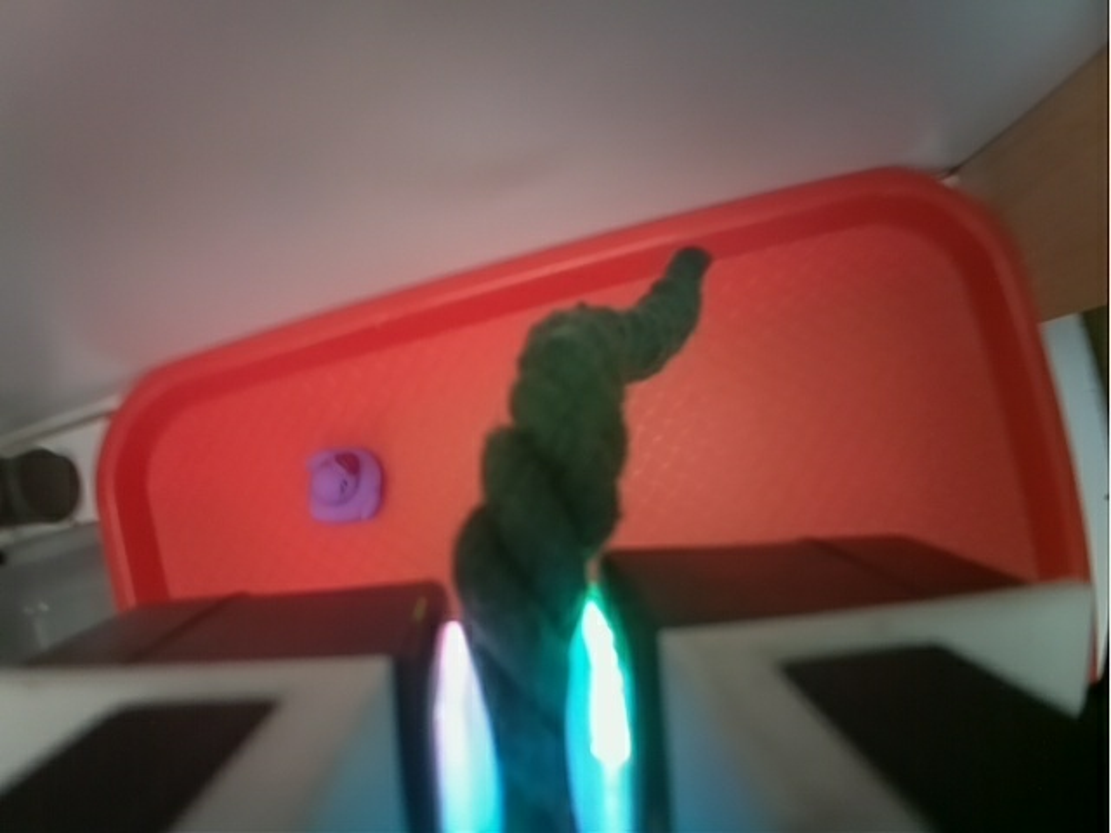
Prompt: Would the gripper, opening to 6.1 centimeters, be wide enough for the lavender-purple domed button?
A) No
B) Yes
Response: B)

Prompt: As the image shows it, is the red tray @ column 858, row 389 left or right of the lavender-purple domed button?
A) left
B) right
Response: B)

